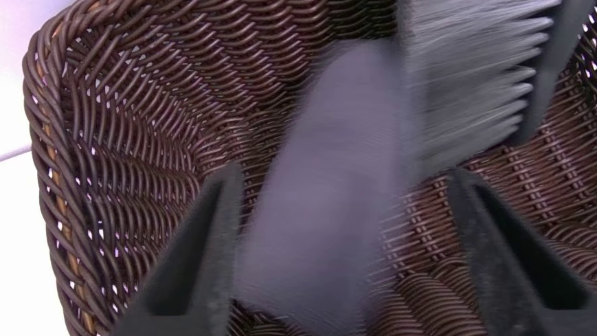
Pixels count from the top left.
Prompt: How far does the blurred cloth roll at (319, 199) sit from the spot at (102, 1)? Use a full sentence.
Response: The distance from the spot at (102, 1) to the blurred cloth roll at (319, 199) is 13.1 cm.

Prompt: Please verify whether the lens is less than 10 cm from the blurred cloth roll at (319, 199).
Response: no

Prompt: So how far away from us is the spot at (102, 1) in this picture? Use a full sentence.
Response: The z-distance from the camera to the spot at (102, 1) is 20.0 cm.

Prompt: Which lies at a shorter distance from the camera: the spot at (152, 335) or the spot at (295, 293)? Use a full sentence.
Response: Looking at the spot at (152, 335) and the spot at (295, 293), the camera sits closer to the spot at (152, 335).

